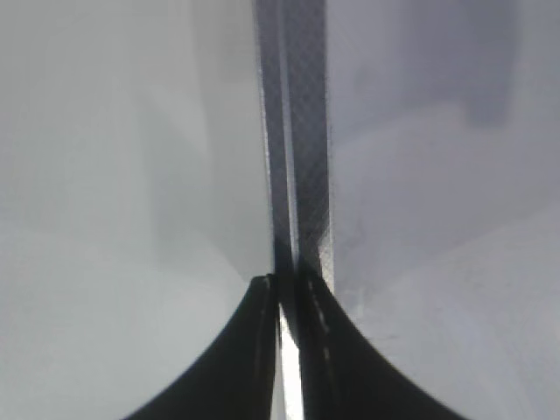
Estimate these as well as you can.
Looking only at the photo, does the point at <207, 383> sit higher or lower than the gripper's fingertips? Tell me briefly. The point at <207, 383> is lower in the photo.
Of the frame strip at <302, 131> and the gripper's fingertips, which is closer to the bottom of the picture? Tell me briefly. The gripper's fingertips are closer to the bottom edge than the frame strip at <302, 131>.
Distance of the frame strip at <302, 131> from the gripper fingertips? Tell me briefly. The fingertips are 5.3 cm from the frame strip at <302, 131>.
